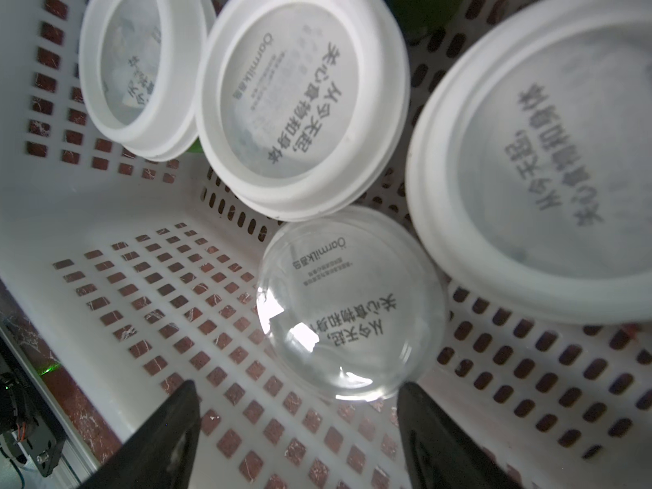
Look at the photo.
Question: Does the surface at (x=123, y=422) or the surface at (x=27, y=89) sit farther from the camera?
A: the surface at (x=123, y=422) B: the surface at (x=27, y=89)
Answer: B

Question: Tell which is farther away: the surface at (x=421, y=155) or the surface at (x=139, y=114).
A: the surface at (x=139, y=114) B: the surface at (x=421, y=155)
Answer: A

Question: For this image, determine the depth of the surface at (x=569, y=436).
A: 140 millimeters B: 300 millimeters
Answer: A

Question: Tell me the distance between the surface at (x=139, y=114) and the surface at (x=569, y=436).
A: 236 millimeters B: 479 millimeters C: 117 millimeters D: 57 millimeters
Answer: A

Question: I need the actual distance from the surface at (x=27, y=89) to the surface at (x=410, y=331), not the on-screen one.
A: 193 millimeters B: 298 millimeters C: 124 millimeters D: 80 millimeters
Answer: A

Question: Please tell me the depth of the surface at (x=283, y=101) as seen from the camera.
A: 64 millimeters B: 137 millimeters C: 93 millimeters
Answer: C

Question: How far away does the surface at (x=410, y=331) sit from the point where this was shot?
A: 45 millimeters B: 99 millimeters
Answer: B

